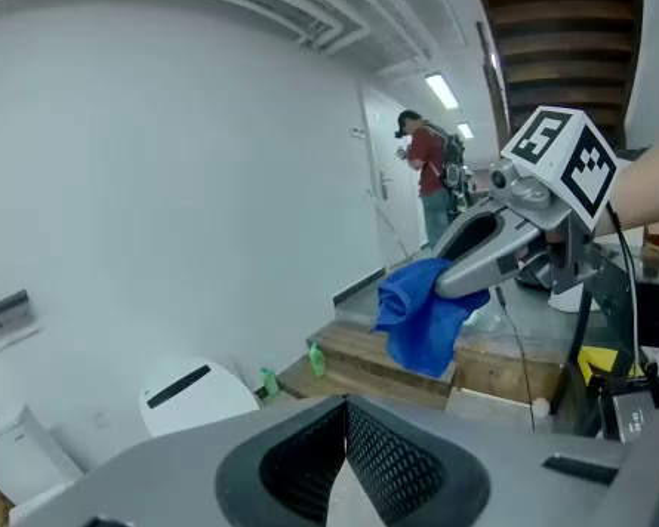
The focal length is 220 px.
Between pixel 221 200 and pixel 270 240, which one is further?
pixel 270 240

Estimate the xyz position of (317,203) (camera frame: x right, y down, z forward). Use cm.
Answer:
(-9.3, -46.1, 169.6)

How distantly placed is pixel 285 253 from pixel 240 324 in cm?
53.5

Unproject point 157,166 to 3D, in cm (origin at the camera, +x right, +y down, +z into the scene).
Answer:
(-82.9, -47.8, 90.7)

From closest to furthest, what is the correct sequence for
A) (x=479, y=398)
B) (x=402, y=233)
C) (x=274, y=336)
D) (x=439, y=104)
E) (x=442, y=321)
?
(x=442, y=321) → (x=479, y=398) → (x=274, y=336) → (x=402, y=233) → (x=439, y=104)

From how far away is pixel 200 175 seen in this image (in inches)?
42.09

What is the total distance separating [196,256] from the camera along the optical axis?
106.4 centimetres

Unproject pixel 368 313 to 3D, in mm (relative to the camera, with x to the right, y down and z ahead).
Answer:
(292, 378, 1648)

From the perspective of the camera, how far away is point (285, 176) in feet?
4.827

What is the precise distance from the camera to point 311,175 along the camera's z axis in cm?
165.2

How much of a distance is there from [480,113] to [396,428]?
5205mm

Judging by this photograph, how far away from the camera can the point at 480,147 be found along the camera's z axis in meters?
3.825

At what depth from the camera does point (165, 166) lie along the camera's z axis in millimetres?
934

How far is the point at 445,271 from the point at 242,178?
52.20 inches

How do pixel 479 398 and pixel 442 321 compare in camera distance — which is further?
pixel 479 398

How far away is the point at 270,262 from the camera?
139.7 cm

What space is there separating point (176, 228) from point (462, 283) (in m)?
1.208

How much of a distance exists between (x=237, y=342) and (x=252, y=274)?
1.351 ft

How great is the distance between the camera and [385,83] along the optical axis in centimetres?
249.5

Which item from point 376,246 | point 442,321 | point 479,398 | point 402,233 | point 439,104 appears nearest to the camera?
point 442,321

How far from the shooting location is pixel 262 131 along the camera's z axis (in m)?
1.328

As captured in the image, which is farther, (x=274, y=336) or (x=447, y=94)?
(x=447, y=94)

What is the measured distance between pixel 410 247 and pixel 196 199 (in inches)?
102.85
